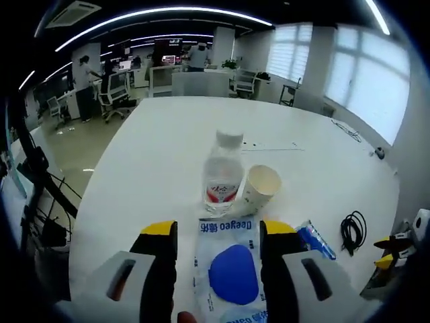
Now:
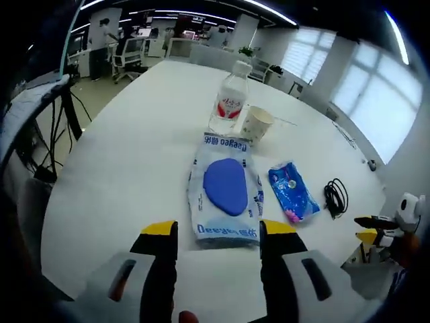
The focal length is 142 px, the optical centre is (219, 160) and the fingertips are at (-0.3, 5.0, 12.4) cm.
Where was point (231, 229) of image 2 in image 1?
[244, 318]
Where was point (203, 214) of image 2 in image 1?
[215, 313]
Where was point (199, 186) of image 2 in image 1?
[205, 286]
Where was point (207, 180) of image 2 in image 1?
[213, 278]
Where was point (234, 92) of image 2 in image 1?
[221, 176]
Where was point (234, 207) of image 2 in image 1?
[245, 296]
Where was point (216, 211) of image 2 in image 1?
[227, 306]
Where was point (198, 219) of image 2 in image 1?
[210, 319]
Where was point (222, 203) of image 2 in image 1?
[232, 296]
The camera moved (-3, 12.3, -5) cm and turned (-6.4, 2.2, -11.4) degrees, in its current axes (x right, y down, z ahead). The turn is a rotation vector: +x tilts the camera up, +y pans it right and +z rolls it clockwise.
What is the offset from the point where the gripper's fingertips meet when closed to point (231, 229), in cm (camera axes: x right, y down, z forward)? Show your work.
In image 1: (244, 318)
Lens distortion: too large to triangulate
Depth ≈ 17.5 cm
Right of the camera ≈ 1.7 cm
Down from the camera ≈ 9.3 cm
From the fingertips = (right, down, depth) - fingertips = (1.7, 9.3, 17.5) - (-0.3, 5.0, 12.4) = (2.0, 4.3, 5.1) cm
Between the fingers? no
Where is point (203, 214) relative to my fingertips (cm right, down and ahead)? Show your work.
In image 1: (215, 313)
Lens distortion: too large to triangulate
Depth ≈ 18.4 cm
Right of the camera ≈ -2.1 cm
Down from the camera ≈ 7.4 cm
From the fingertips = (right, down, depth) - fingertips = (-2.1, 7.4, 18.4) - (-0.3, 5.0, 12.4) = (-1.8, 2.4, 6.0) cm
Between the fingers? no
